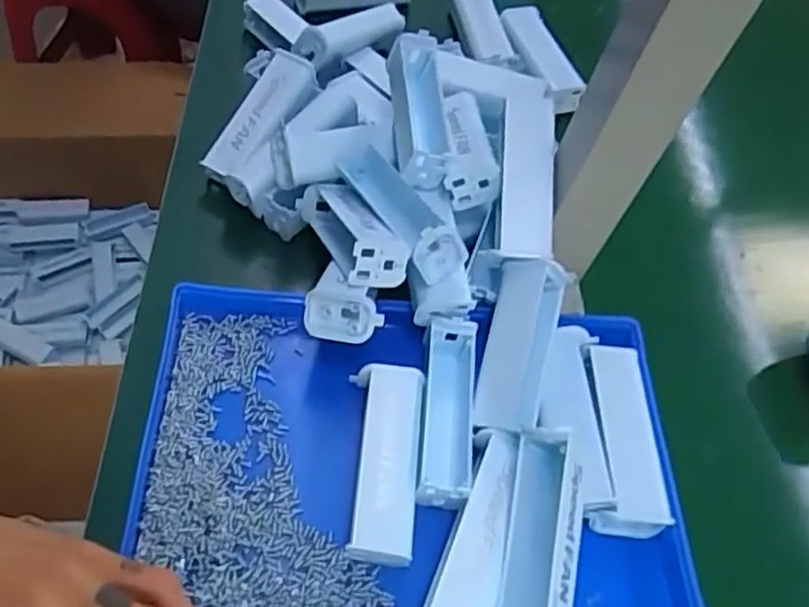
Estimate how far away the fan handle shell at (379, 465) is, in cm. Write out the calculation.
Opposite edges: (390, 365), (378, 564)
Real span ≈ 10.6 cm
Span in the image = √((390 - 378)² + (564 - 365)²) = 199 px
Focal length ≈ 700 px
Depth = focal length · real span / span in the image = 700 · 10.6 / 199 = 37.3 cm
